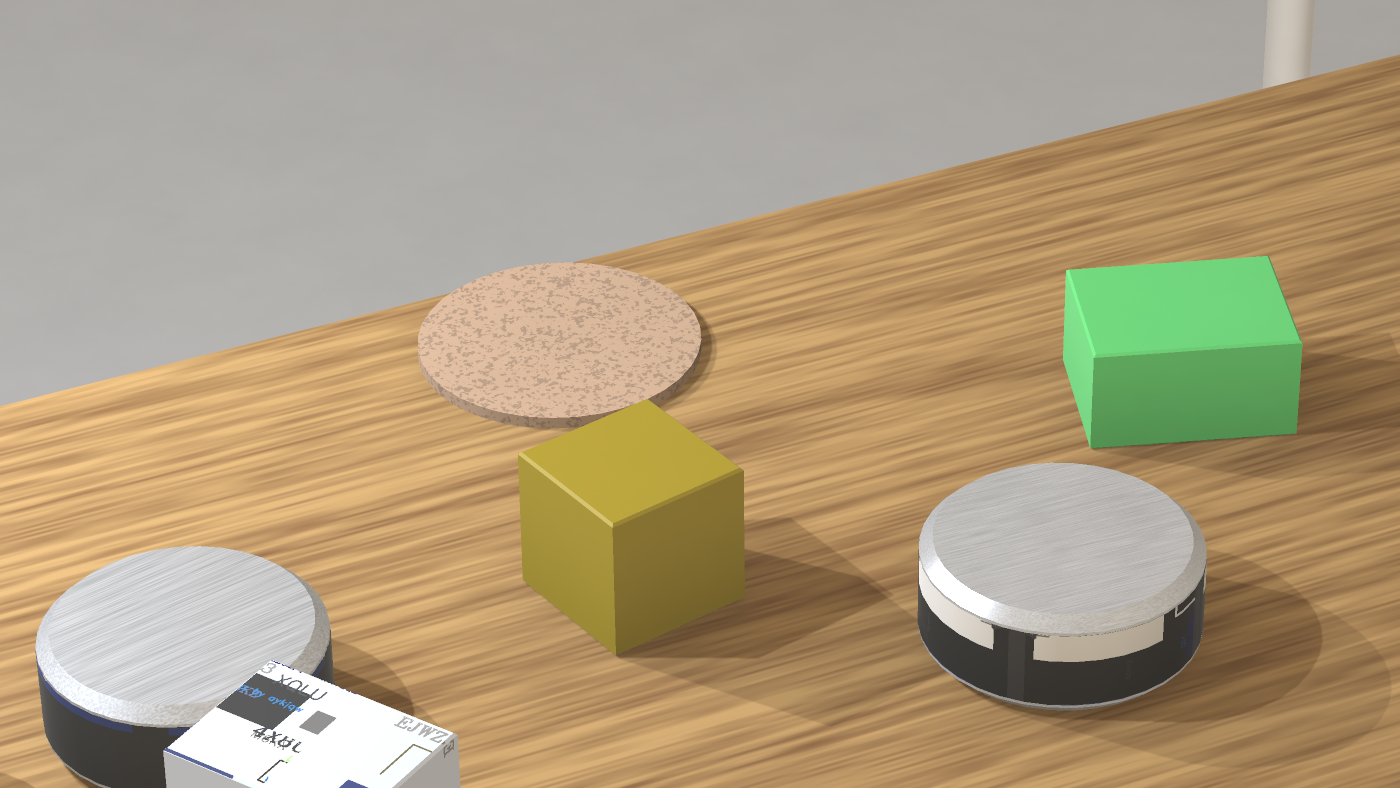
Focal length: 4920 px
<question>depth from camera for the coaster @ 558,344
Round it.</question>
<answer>5 feet</answer>
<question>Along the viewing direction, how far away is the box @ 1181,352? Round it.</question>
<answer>5 feet</answer>
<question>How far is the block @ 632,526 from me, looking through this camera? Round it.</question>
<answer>5 feet</answer>
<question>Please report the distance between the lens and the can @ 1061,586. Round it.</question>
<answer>5 feet</answer>
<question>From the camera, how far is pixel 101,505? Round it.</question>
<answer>5 feet</answer>
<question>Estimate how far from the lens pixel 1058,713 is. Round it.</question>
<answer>5 feet</answer>
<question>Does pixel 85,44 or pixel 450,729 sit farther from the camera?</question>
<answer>Pixel 85,44</answer>
